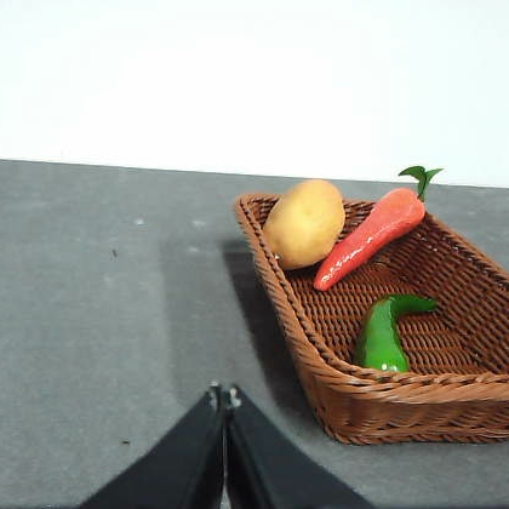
Question: Sliding the potato straight sideways in the image until it meets the pepper @ 384,336, which direction would it travel: left or right?
Answer: right

Question: In photo terms, if a rope tied to the pepper @ 384,336 is pulled leftwards, does the pepper @ 384,336 move away from the centre or toward the centre?
Answer: toward the centre

Question: Does the right half of the photo contain less or more of the red-orange carrot than the left half?
Answer: more

Question: Should someone who says the red-orange carrot appears right of the gripper in the wrist camera view be corrected?
Answer: no

